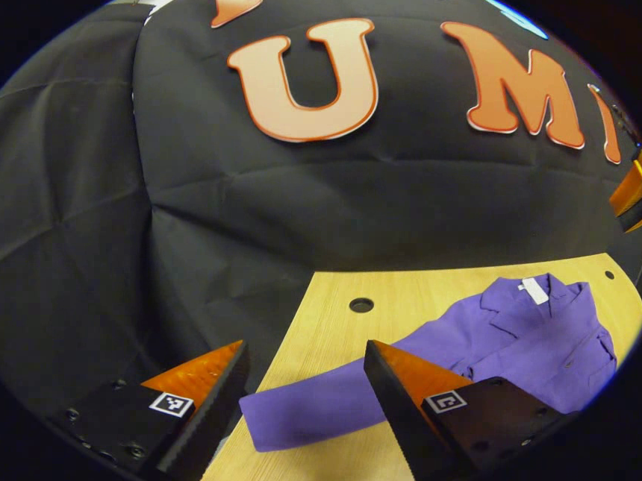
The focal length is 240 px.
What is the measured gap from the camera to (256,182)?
53.4 centimetres

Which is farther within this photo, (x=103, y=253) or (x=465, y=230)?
(x=465, y=230)

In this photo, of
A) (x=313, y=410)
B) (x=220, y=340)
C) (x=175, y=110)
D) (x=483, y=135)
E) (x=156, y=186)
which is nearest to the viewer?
(x=313, y=410)

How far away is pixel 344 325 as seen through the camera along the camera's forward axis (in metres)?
0.46

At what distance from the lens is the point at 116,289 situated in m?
0.42

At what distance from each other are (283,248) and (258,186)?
21.0 centimetres

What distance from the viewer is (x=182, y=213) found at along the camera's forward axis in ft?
1.91

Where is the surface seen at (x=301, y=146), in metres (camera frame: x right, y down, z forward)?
(-0.038, -0.231, 0.479)

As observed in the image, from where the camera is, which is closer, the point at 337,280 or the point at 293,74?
the point at 293,74

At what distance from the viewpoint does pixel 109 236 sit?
1.325 ft

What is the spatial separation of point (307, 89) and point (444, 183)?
370 mm

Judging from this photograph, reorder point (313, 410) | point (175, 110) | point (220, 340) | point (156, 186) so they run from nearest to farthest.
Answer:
1. point (313, 410)
2. point (175, 110)
3. point (156, 186)
4. point (220, 340)

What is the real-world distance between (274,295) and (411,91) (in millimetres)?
703

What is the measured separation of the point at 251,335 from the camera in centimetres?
69.9

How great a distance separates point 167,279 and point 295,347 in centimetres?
47.3

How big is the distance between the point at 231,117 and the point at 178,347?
800 millimetres

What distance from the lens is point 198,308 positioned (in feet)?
2.17

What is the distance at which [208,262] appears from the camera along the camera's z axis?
25.43 inches

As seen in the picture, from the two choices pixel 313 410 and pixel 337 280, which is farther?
pixel 337 280

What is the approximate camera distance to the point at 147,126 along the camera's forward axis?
44.9cm

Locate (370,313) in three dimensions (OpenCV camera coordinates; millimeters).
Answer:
(110, 179, 487)

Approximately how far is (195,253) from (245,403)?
1.635ft

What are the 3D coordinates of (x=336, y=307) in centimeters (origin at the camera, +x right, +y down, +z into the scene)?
(3.6, 17.3, 52.1)
